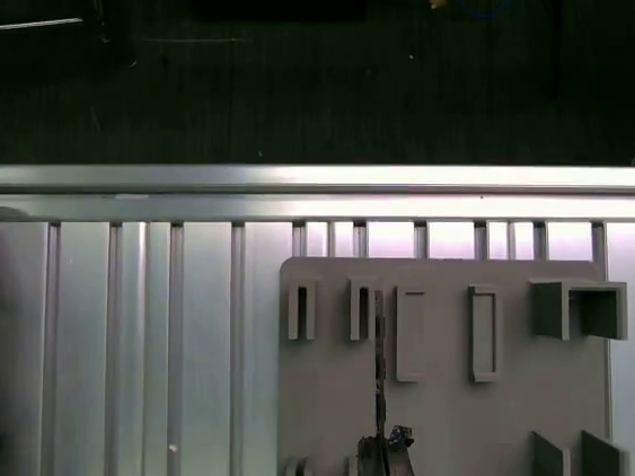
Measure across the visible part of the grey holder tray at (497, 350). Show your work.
True span ≈ 20.9 cm
Opposite edges: (280, 382), (606, 387)
Span in the image = √((606 − 280)² + (387 − 382)²) = 326 px
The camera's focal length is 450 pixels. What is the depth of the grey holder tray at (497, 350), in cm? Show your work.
Depth = focal length × true span ÷ span in the image = 450 × 20.9 ÷ 326 = 28.8 cm
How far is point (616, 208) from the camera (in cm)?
29.8
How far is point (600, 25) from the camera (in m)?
1.180
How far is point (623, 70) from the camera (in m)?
1.174
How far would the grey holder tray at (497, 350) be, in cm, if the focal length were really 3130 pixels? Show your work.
Depth = focal length × true span ÷ span in the image = 3130 × 20.9 ÷ 326 = 200.7 cm
